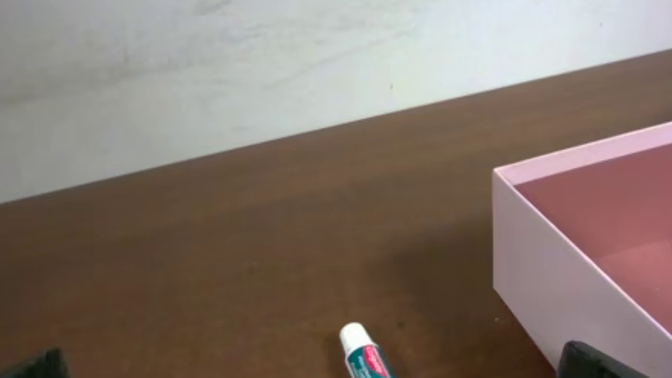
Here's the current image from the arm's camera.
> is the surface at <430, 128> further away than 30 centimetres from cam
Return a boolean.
True
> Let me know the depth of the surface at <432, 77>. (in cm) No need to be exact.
61 centimetres.
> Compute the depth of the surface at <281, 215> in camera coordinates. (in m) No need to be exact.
0.46 metres.
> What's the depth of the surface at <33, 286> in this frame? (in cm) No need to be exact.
43 centimetres.
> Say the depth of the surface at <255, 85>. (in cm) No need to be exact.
58 centimetres.
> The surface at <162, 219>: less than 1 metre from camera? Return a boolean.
True
